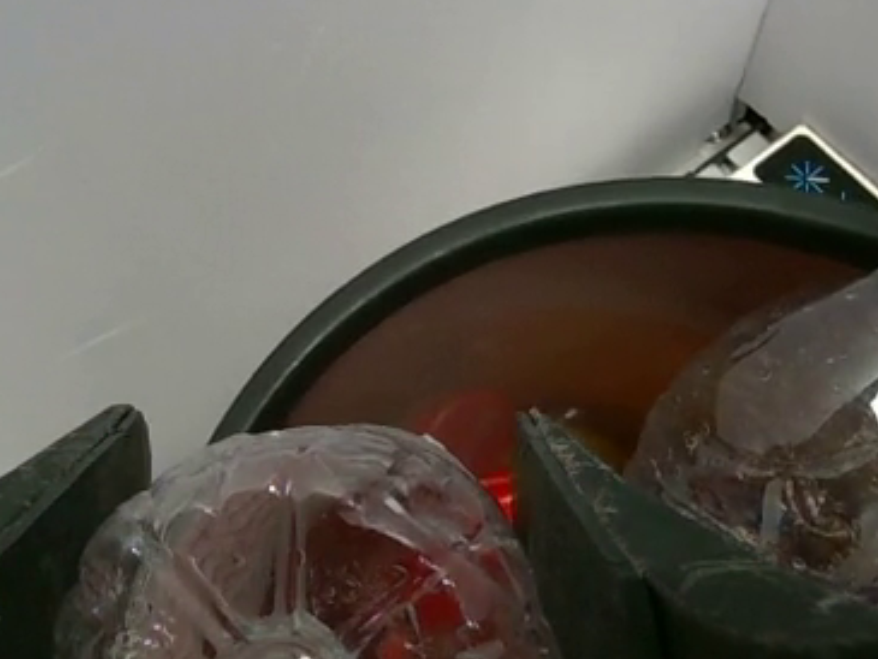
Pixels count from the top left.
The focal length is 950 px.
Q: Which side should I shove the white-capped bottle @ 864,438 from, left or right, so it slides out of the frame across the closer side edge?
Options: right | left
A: left
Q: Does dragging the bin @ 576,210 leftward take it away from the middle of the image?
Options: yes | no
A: no
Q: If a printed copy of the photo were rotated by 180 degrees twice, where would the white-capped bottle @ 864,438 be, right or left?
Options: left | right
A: right
